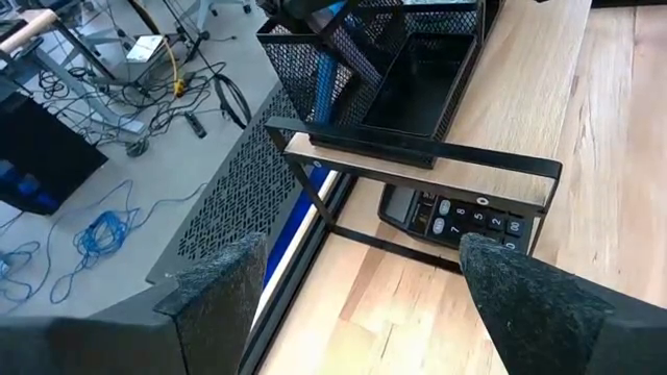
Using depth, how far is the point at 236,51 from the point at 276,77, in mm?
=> About 576 millimeters.
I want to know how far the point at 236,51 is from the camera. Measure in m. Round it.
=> Maybe 2.32 meters.
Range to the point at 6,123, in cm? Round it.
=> 162 centimeters from the camera.
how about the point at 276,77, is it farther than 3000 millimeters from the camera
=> No.
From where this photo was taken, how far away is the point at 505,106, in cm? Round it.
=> Looks like 24 centimeters.
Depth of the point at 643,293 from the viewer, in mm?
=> Its depth is about 277 millimeters.
